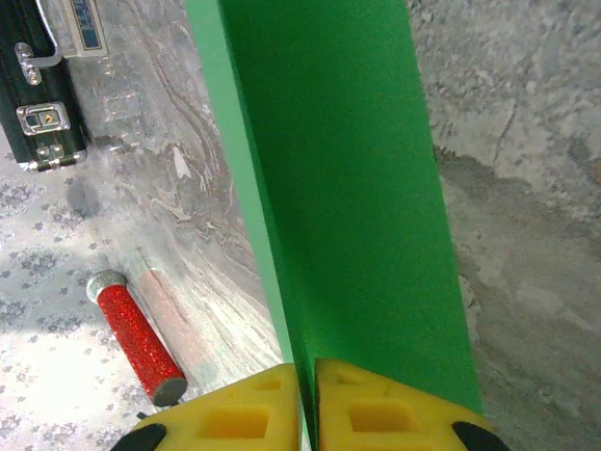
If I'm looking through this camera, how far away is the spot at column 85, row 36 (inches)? 9.9 in.
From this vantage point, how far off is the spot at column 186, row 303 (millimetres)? 312 mm.
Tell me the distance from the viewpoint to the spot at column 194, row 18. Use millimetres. 147 mm.
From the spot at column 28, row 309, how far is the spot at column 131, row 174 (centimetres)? 48.8 cm.
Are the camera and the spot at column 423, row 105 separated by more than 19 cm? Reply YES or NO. NO.
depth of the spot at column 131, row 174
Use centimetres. 32.2 cm.
